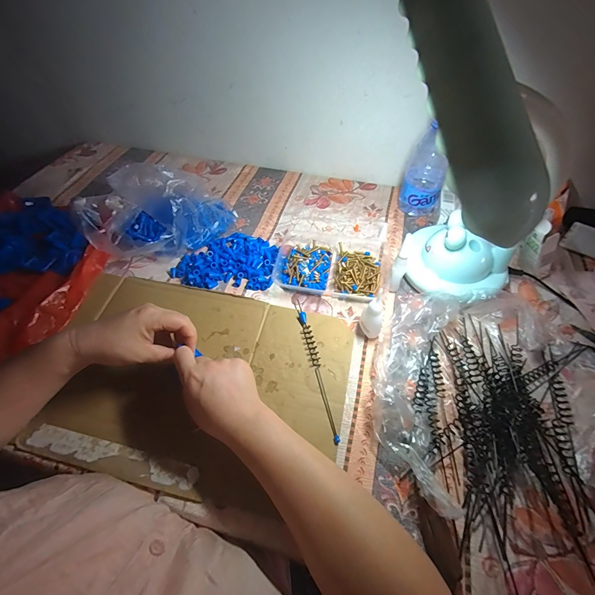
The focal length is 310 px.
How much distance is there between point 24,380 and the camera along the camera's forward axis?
12.80 inches

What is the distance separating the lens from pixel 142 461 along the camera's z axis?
13.76 inches

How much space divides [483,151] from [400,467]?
1.021ft

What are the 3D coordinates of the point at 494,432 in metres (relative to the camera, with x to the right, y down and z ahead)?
(0.206, 0.141, 0.328)

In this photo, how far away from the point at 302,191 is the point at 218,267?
0.248 m

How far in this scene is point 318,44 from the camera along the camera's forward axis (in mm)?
617

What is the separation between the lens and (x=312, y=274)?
0.475 metres

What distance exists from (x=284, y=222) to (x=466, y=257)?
0.991 ft

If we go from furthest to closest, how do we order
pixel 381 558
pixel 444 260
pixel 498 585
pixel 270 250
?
1. pixel 270 250
2. pixel 444 260
3. pixel 498 585
4. pixel 381 558

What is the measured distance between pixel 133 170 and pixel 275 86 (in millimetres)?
452

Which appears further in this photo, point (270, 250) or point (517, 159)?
point (270, 250)

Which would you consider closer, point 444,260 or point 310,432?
point 310,432

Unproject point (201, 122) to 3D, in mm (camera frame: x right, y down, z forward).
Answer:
(-242, -440, 789)

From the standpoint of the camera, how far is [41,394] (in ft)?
1.129

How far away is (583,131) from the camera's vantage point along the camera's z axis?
0.576 metres

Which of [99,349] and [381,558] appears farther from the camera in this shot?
[99,349]

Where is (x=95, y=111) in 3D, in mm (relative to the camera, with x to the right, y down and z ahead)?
(-465, -428, 721)

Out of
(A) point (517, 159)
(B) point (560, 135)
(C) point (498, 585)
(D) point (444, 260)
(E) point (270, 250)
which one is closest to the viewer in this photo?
(A) point (517, 159)

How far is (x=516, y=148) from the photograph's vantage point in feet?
0.702

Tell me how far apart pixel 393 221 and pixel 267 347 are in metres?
0.329

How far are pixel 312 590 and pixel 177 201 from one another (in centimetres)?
56.6

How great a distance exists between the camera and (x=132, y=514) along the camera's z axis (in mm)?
268

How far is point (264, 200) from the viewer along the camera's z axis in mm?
612
